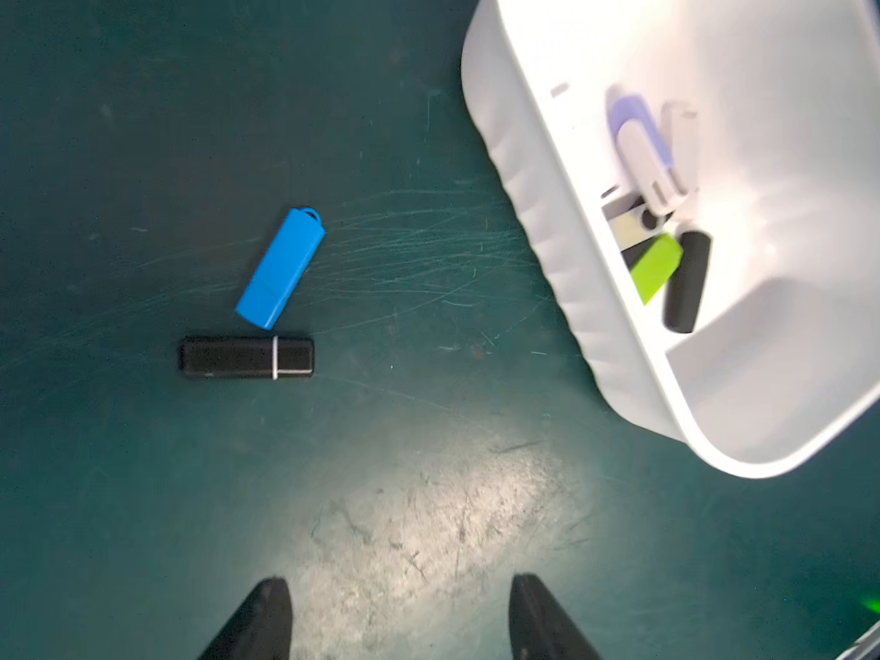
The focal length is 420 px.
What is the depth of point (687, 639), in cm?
24.6
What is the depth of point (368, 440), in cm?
20.2
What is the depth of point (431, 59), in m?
0.20
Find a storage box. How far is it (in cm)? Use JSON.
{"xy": [524, 209], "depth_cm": 19.7}
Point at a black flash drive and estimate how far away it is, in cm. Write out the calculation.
Position in the image: (246, 358)
Edges: (178, 358), (314, 356)
Span in pixels = √((314 - 178)² + (358 - 356)²) = 136 px
Actual span ≈ 5.6 cm
Depth = focal length × actual span / span in pixels = 420 × 5.6 / 136 = 17.3 cm
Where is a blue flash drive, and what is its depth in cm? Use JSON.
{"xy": [280, 269], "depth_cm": 18.3}
